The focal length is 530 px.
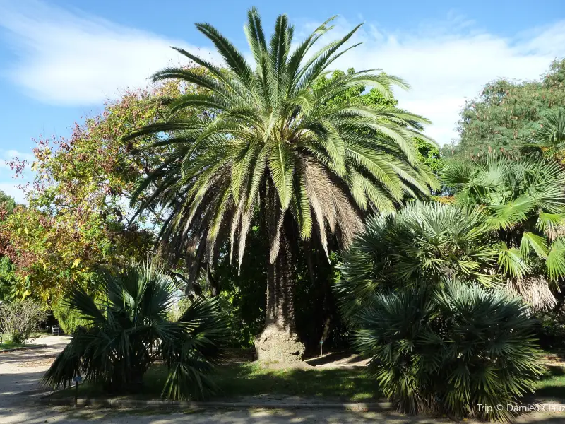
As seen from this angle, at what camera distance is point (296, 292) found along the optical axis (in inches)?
829

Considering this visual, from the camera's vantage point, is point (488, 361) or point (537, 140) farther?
point (537, 140)

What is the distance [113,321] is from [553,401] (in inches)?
352

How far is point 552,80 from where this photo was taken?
29550 millimetres

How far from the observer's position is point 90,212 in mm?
19958

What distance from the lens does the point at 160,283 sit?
12.2 meters

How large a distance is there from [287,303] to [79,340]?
679 centimetres

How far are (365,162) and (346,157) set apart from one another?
0.55 m

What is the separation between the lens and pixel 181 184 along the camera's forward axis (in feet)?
46.8

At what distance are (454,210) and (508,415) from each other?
396cm

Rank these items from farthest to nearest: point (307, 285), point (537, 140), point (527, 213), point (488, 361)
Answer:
1. point (307, 285)
2. point (537, 140)
3. point (527, 213)
4. point (488, 361)

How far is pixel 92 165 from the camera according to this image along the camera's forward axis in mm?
20286

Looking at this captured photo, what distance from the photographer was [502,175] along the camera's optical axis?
39.4 feet

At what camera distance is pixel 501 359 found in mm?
9163

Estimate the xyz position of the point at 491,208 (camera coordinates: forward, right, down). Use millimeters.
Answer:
(11676, 4583, -86)

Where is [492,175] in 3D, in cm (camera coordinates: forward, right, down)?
(1215, 480, -83)

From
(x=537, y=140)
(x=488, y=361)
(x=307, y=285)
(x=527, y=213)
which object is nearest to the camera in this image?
(x=488, y=361)

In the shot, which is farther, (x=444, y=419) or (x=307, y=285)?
(x=307, y=285)

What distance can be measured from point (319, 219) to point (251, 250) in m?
7.52

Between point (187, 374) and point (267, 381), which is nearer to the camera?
point (187, 374)

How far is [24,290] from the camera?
68.3 ft

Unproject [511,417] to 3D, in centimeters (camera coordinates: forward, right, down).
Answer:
(934, 402, 362)

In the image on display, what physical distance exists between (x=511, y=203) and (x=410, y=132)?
11.8 feet
